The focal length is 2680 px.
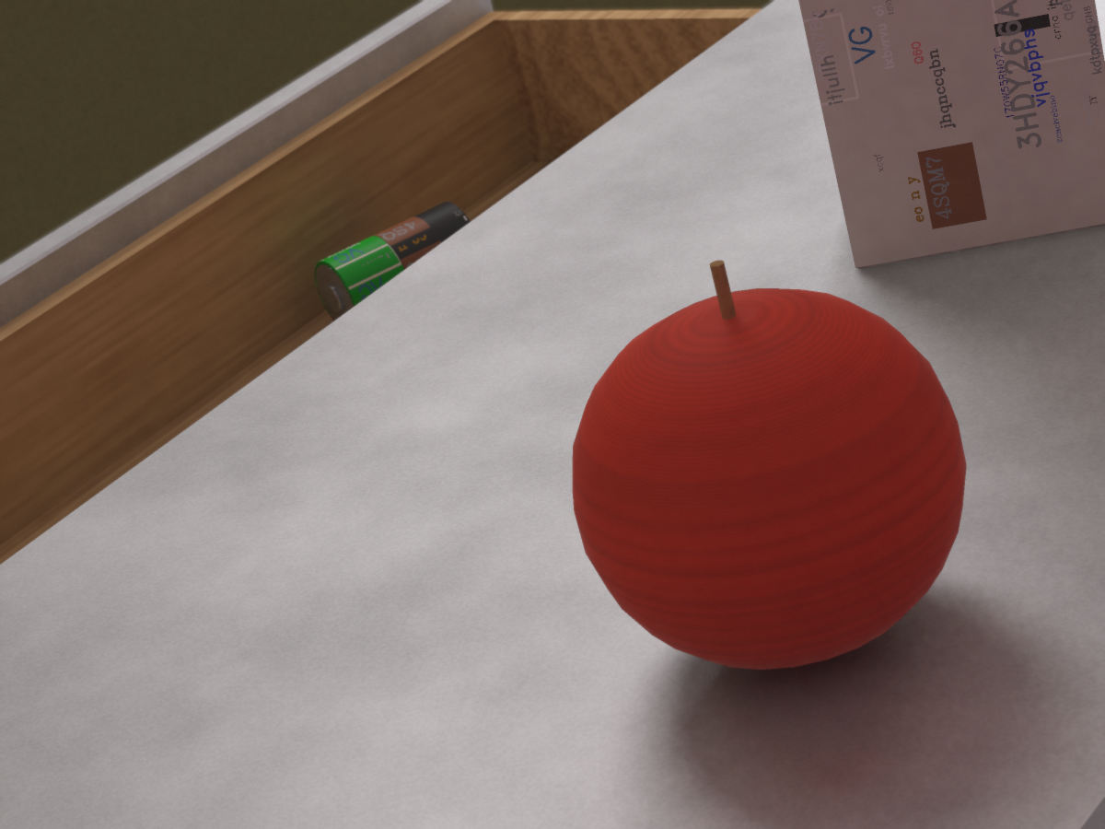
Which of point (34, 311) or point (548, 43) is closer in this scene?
point (34, 311)

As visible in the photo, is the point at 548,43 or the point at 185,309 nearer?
the point at 185,309

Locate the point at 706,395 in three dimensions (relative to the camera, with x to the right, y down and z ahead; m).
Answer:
(0.026, -0.003, 0.448)

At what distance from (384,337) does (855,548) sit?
0.235 metres

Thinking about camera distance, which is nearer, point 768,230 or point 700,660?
point 700,660

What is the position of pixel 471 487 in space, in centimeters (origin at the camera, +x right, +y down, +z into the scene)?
(-1.7, 1.6, 57.3)

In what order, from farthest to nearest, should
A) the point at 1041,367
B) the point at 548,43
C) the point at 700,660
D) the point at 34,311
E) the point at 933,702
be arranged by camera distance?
1. the point at 548,43
2. the point at 34,311
3. the point at 1041,367
4. the point at 700,660
5. the point at 933,702

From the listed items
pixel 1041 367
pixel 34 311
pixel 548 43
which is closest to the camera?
pixel 1041 367

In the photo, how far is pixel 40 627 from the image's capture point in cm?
56.4

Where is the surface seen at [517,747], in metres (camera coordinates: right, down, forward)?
(-0.006, 0.059, 0.477)

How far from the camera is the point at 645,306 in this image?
636 mm

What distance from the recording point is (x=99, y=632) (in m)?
0.556

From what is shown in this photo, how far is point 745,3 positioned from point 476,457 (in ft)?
10.749

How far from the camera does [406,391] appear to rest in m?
0.626

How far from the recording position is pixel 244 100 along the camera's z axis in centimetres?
370.2

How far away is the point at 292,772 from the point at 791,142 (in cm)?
28.2

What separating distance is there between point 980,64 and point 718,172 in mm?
116

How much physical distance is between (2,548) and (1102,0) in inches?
14.00

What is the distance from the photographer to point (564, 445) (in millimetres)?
581

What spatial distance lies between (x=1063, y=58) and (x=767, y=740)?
20.6 cm

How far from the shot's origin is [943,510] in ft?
1.498

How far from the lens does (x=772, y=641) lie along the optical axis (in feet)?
1.493

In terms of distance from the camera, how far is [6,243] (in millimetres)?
3712
